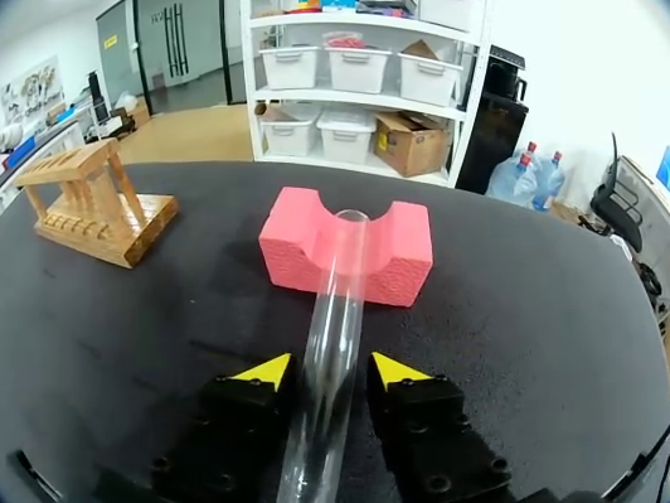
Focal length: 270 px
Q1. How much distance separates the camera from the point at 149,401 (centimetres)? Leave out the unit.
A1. 9.3

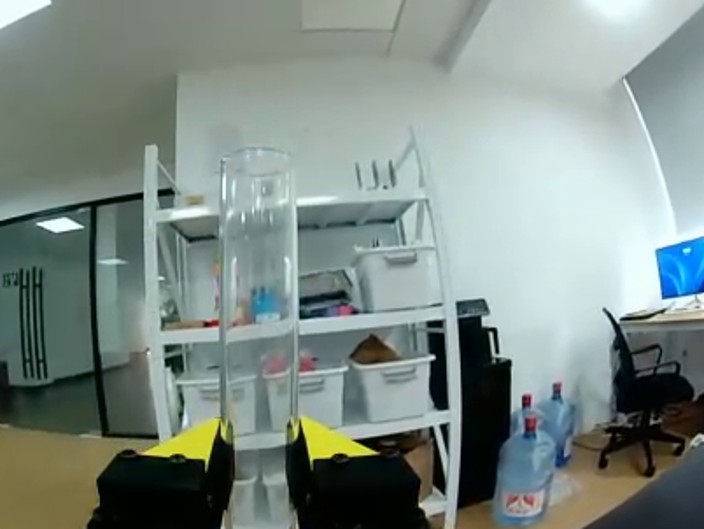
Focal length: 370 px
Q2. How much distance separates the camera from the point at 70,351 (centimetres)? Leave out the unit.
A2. 264.9

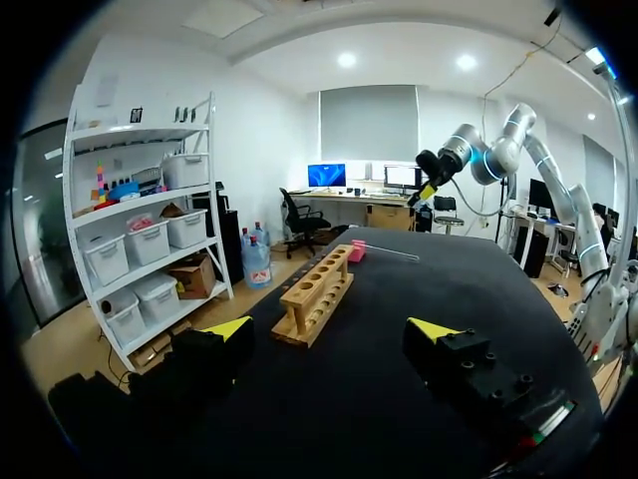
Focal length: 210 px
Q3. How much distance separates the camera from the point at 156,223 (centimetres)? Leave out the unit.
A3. 100.7

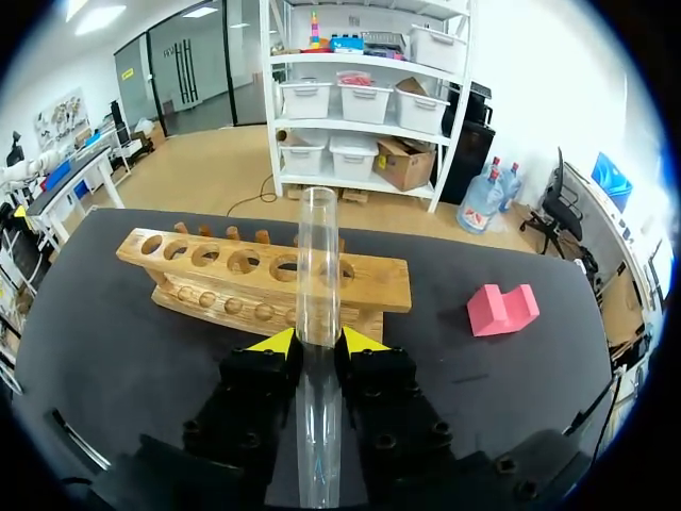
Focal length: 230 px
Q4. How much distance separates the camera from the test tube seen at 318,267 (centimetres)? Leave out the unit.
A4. 10.8

